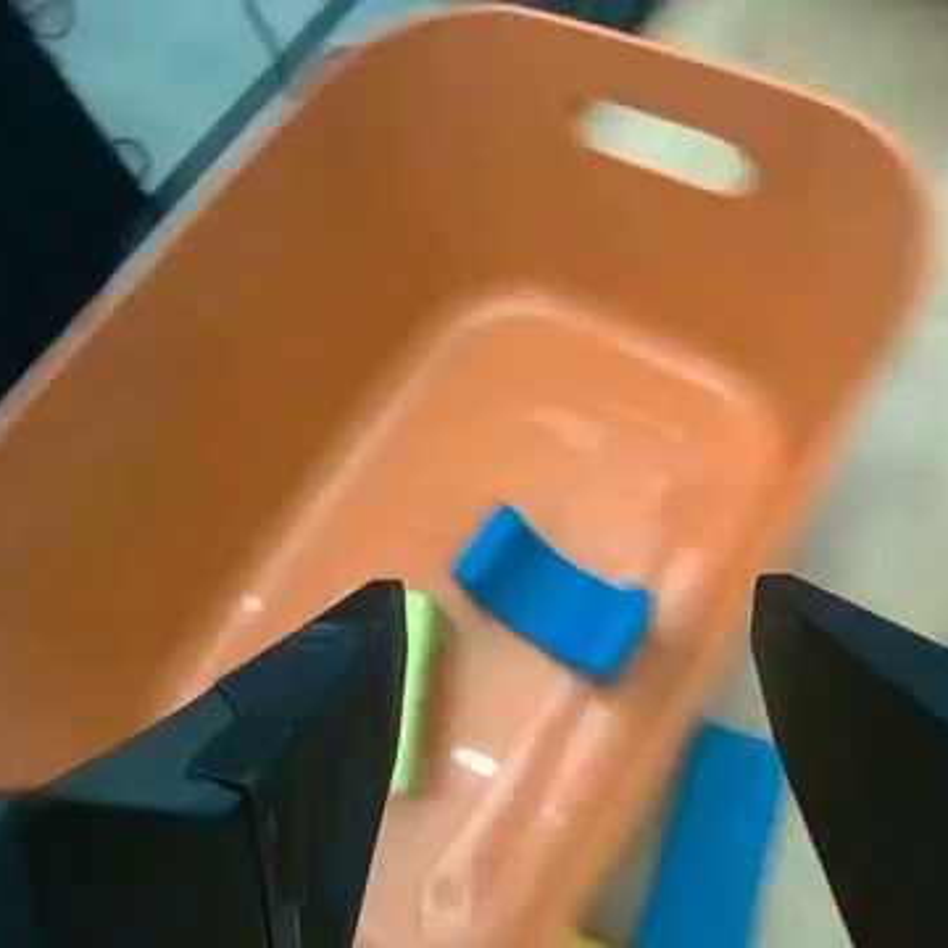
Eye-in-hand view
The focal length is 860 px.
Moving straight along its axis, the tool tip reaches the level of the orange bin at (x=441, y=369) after 24.6 cm.
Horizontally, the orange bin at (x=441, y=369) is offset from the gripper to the left.
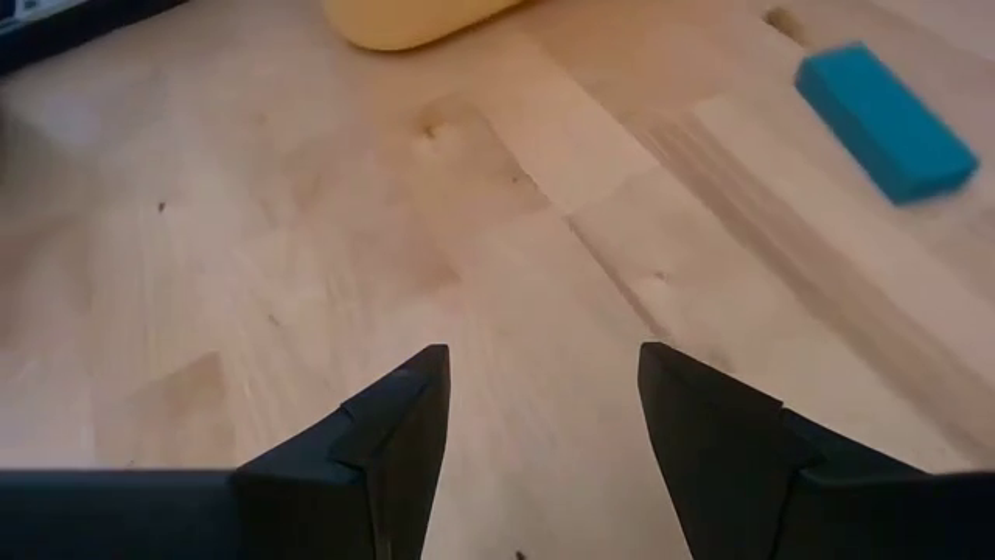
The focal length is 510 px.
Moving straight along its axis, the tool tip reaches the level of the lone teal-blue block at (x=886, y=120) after 9.3 cm.
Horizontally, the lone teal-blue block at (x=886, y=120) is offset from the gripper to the right.
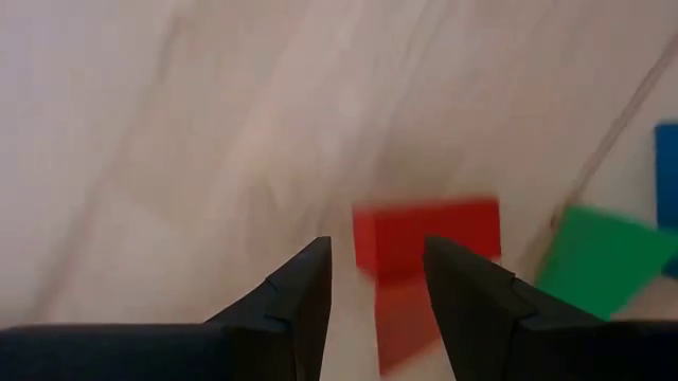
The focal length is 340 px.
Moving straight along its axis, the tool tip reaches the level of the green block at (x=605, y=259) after 2.1 cm.
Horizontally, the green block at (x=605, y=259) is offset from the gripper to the right.
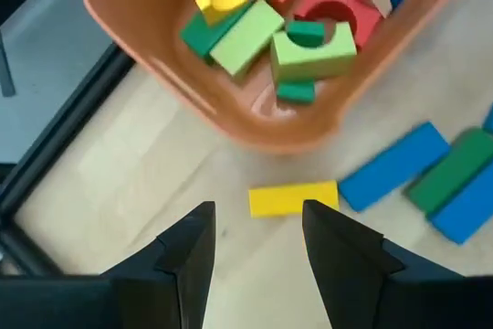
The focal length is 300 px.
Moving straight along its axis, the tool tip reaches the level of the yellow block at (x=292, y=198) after 13.7 cm.
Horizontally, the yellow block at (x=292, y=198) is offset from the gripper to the right.
